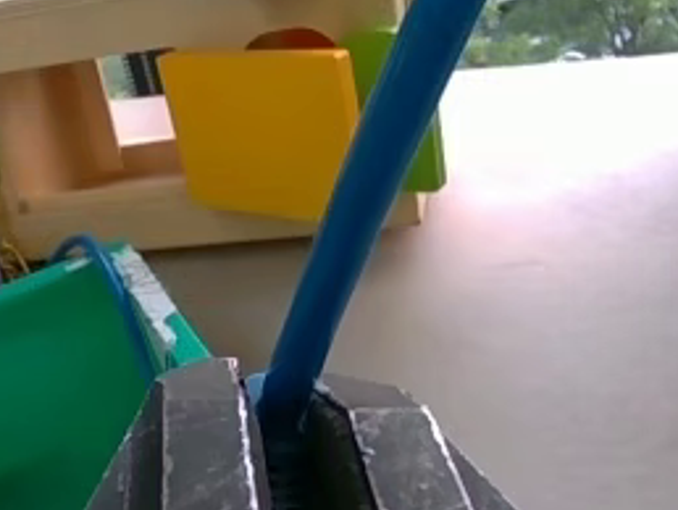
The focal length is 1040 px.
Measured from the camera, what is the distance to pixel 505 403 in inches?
16.17

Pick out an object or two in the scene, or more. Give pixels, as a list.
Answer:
- cable [432,40]

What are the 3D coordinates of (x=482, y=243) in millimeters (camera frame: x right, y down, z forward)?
(67, -4, 519)

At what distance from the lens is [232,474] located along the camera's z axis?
0.081 meters

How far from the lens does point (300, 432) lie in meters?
0.099

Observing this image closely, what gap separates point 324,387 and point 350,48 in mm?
380

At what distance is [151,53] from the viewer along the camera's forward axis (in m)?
0.473

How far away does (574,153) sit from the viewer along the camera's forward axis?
581mm

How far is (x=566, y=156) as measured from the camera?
580 mm

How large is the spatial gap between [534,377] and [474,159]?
199 mm

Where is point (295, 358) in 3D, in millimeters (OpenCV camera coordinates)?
(-4, 10, 95)

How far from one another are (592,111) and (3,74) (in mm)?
324

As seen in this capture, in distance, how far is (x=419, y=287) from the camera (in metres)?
0.492

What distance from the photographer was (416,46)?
8.8cm
